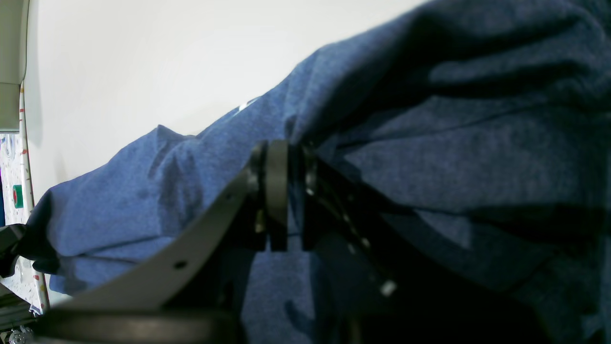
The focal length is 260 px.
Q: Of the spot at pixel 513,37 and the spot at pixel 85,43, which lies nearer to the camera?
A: The spot at pixel 513,37 is nearer.
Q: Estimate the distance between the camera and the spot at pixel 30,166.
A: It's about 44.9 cm away.
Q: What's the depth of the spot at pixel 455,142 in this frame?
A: It's about 9.9 cm away.
